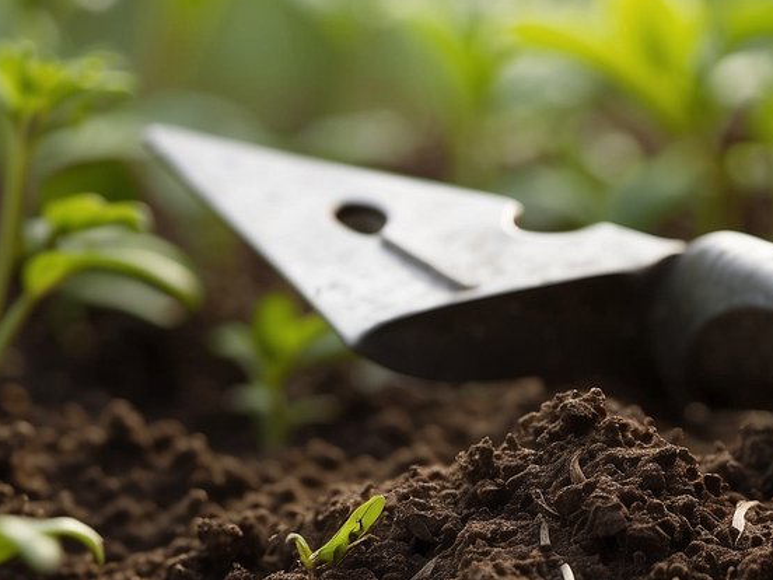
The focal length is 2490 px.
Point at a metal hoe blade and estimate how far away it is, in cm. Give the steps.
Pixel: (416, 258)
Endpoints: (146, 142), (630, 329)
Apparent size = √((630 − 146)² + (329 − 142)²) = 519 px
Physical size ≈ 9.9 cm
Distance from the camera = focal length × physical size ÷ apparent size = 2490 × 9.9 ÷ 519 = 47.5 cm
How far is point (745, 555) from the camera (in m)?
0.410
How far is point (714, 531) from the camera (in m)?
0.418
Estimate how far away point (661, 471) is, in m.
0.420
